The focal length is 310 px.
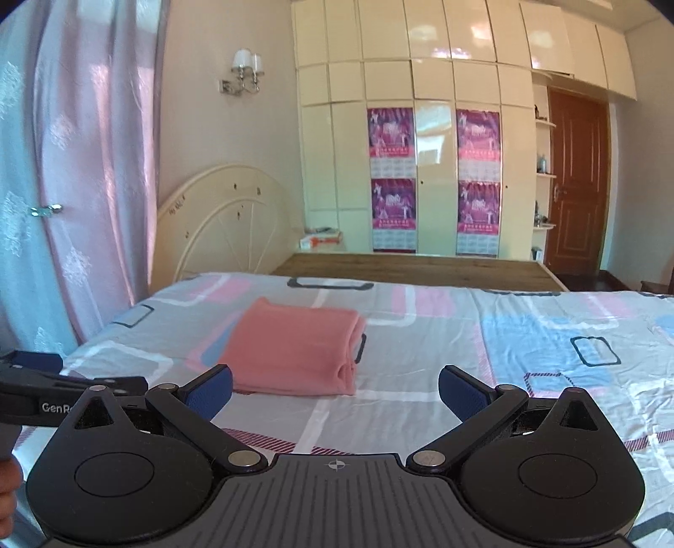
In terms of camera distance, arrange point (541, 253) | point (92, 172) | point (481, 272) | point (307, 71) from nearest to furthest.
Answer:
1. point (92, 172)
2. point (481, 272)
3. point (307, 71)
4. point (541, 253)

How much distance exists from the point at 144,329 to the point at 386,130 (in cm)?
243.0

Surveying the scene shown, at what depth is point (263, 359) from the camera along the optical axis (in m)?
0.501

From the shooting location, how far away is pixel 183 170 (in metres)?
1.208

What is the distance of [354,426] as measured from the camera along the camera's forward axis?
0.381 m

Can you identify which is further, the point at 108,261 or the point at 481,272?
the point at 481,272

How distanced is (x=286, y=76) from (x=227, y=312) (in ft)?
7.460

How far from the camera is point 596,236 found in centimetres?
260.5

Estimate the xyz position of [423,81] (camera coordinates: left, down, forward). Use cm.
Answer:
(-74.6, -177.3, 212.8)

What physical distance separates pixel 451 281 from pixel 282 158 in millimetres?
1522

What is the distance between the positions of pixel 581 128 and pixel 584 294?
9.684ft

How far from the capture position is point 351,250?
2835 millimetres

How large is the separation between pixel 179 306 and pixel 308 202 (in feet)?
7.121

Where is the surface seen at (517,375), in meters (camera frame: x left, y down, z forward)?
(-0.308, 0.142, 0.453)

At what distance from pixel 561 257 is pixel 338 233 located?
8.177ft

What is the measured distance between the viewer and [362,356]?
54.6 cm

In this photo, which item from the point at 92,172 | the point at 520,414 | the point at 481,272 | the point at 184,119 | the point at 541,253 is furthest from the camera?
the point at 541,253

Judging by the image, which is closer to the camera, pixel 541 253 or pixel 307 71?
pixel 307 71

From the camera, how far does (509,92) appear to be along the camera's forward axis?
1.997 metres

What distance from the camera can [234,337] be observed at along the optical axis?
54.3cm

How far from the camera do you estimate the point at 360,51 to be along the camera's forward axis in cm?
210.0

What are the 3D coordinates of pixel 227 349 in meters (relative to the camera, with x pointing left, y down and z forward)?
(0.185, 0.099, 0.514)
